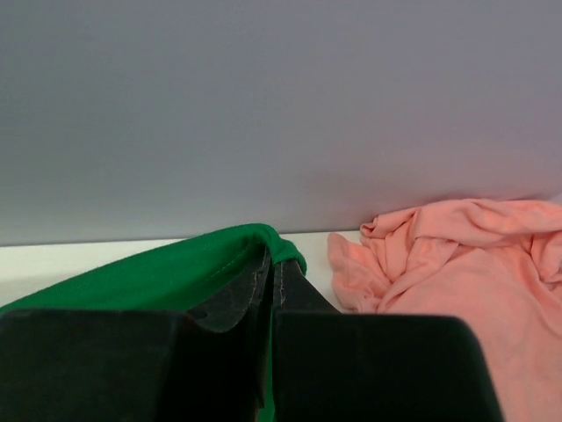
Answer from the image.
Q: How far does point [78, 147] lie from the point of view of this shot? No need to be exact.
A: The camera is 18 centimetres from point [78, 147].
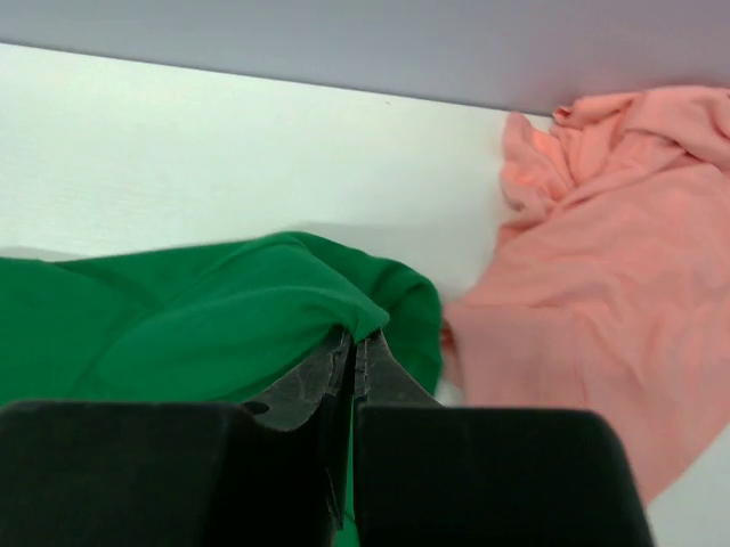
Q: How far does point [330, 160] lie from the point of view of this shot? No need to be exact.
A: The camera is 31 centimetres from point [330, 160].
